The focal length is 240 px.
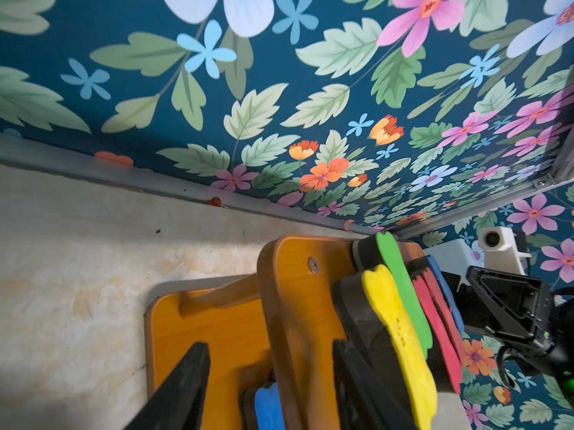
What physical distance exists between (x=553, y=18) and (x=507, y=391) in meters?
0.836

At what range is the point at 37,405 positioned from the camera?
12.8cm

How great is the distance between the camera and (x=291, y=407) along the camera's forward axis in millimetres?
81

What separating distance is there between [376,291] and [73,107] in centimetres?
23.0

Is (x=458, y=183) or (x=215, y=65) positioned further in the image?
(x=458, y=183)

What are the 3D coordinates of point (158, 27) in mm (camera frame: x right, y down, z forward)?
(-78, -106, 141)

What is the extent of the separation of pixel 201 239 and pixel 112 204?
0.085 meters

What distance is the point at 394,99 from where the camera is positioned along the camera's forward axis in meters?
0.264

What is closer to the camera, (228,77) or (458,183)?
(228,77)

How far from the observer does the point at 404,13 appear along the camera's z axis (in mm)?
182

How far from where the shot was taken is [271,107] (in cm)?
22.1

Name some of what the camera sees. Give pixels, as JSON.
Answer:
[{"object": "yellow eraser", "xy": [400, 335]}]

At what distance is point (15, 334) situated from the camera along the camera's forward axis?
13.2 cm

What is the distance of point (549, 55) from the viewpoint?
10.70 inches

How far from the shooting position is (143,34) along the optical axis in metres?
0.142

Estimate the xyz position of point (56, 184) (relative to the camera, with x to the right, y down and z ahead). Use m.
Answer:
(-0.178, -0.023, 0.176)

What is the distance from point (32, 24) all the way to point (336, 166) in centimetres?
31.4

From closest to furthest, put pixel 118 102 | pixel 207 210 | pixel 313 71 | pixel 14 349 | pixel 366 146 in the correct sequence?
pixel 14 349 → pixel 118 102 → pixel 313 71 → pixel 207 210 → pixel 366 146
